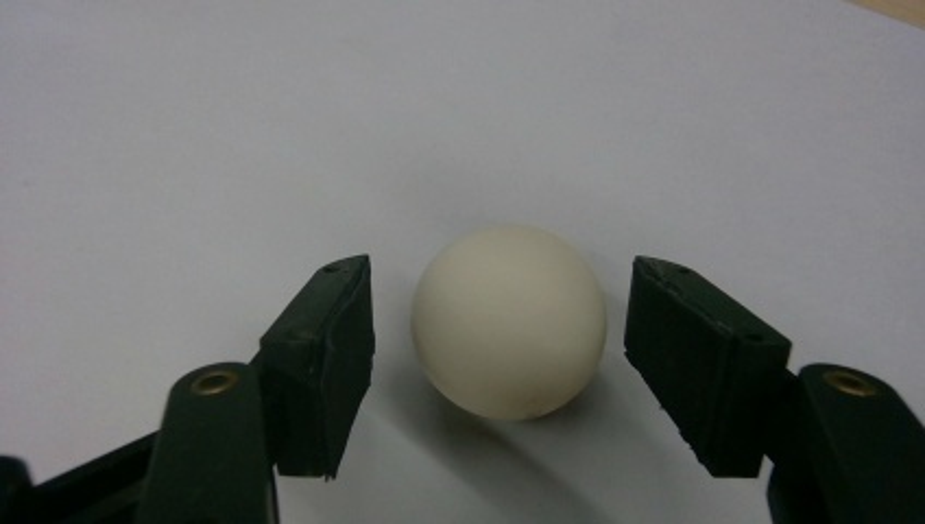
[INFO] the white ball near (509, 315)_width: 1.5 in
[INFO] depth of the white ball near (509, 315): 3.3 in
